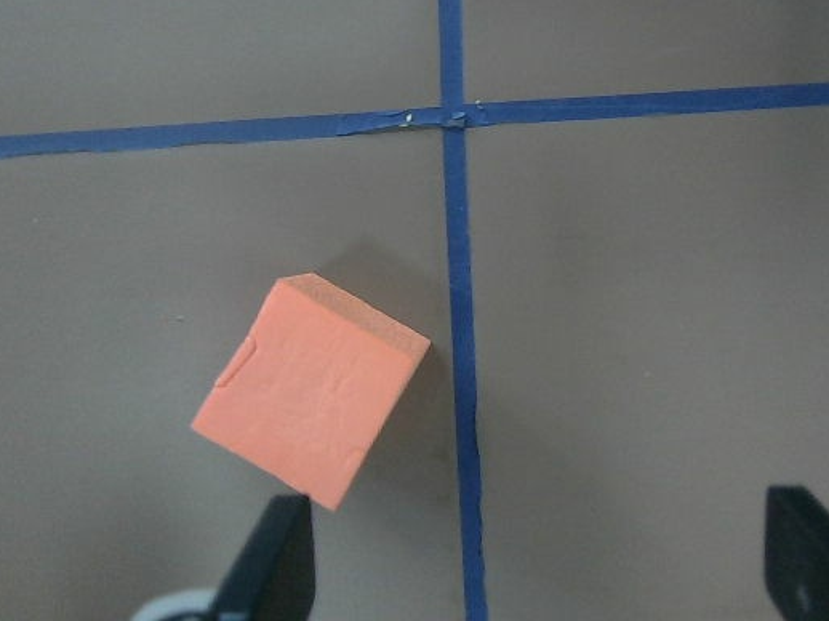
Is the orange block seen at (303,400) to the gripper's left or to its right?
left
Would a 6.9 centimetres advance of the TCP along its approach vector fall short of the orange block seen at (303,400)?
Yes.
